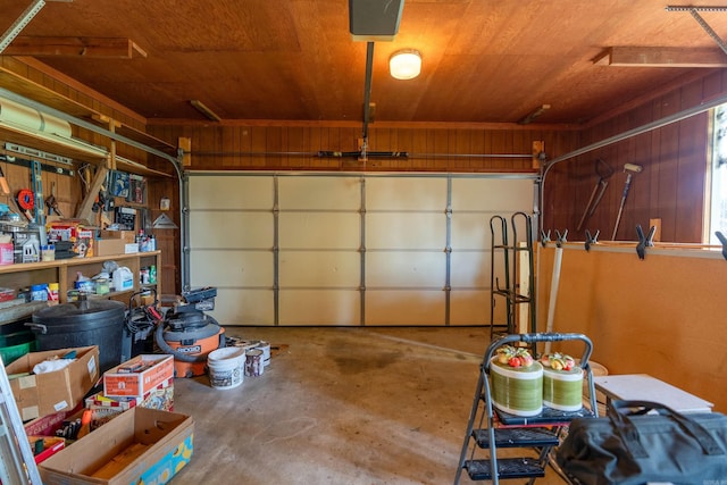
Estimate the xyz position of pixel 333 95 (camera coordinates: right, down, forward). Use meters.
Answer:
(-0.33, -1.62, 3.51)

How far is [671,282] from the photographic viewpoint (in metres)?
1.80

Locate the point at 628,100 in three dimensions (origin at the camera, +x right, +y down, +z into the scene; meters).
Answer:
(2.96, -1.58, 3.53)

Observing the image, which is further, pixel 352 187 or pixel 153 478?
pixel 352 187

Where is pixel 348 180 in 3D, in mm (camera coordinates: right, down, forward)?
(-207, -845, 4285)

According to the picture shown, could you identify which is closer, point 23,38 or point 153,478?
point 153,478

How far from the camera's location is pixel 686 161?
288 cm

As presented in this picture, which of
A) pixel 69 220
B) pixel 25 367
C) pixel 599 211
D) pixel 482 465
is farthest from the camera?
pixel 599 211

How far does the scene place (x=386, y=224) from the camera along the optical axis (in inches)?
170

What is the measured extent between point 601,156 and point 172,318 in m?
5.20

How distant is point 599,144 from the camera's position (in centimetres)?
298

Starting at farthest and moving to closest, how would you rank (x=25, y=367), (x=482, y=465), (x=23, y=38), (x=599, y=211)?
(x=599, y=211), (x=23, y=38), (x=25, y=367), (x=482, y=465)

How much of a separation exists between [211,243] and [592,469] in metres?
4.38

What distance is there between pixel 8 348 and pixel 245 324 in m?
2.33

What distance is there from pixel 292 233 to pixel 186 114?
203 centimetres

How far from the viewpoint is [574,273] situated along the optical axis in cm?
264

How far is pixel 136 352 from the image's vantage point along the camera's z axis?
119 inches

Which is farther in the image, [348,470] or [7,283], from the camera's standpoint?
[7,283]

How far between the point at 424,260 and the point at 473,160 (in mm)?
1570

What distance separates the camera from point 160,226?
4230 millimetres

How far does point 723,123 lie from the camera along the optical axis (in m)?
2.65

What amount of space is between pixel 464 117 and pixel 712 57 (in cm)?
221

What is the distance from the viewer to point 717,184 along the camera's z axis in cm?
271
